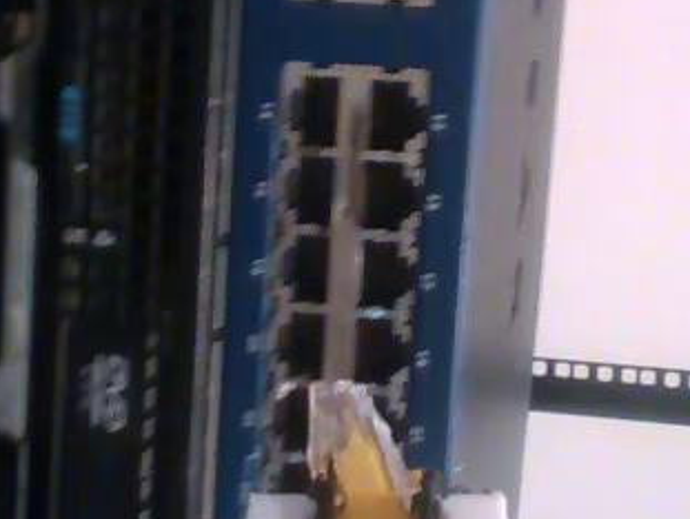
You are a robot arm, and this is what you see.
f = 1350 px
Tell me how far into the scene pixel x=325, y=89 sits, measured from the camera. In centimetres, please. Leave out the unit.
23.5
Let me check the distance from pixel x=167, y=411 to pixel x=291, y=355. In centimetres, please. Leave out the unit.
2.4
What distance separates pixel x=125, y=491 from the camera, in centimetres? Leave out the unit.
24.2
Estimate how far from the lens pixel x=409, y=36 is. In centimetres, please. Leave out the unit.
23.1
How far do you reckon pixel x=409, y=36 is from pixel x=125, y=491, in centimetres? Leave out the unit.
9.4
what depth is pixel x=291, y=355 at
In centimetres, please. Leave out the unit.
24.3
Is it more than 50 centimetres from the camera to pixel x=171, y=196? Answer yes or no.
no
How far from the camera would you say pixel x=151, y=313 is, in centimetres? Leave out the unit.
23.7
